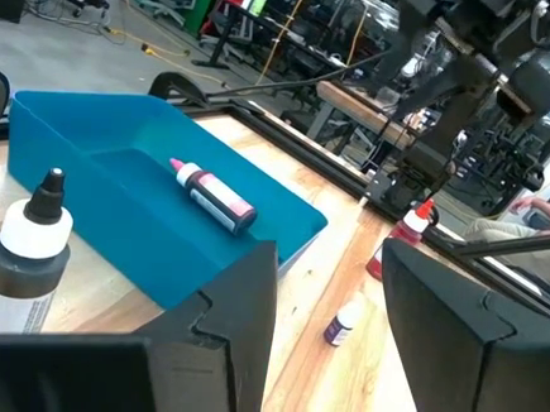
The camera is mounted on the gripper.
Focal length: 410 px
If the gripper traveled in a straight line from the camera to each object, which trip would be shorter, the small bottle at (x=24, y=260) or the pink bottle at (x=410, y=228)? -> the small bottle
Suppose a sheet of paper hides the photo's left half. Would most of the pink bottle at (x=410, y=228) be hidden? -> no
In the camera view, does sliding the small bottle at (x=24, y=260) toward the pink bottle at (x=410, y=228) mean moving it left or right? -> right
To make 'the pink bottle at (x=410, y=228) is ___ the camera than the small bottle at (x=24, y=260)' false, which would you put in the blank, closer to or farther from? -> closer to
